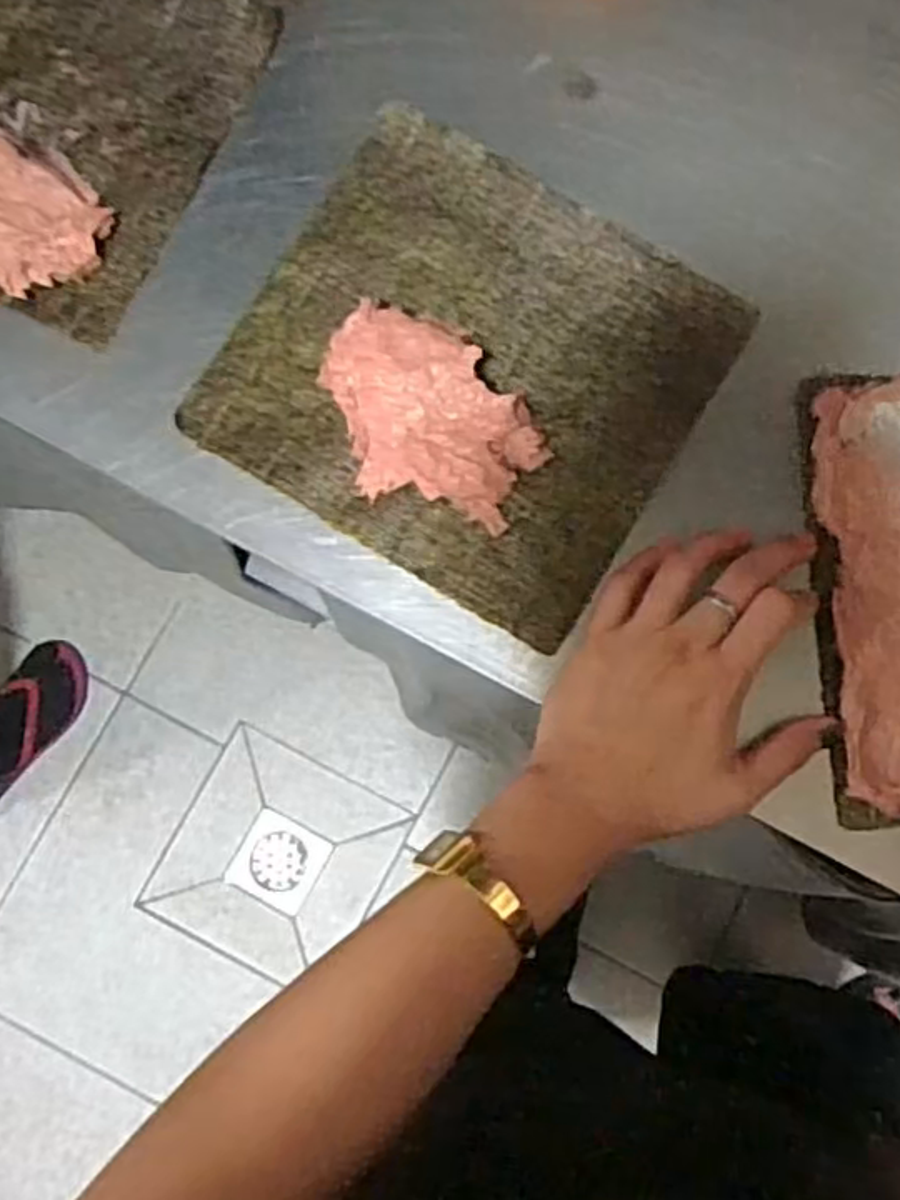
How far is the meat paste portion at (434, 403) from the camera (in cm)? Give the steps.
Opposite edges: (318, 371), (550, 458)
True size ≈ 10.9 cm
Size in pixels = √((550 - 318)² + (458 - 371)²) = 248 px
Focal length ≈ 1000 px
Distance from the camera = focal length × true size / size in pixels = 1000 × 10.9 / 248 = 44.0 cm
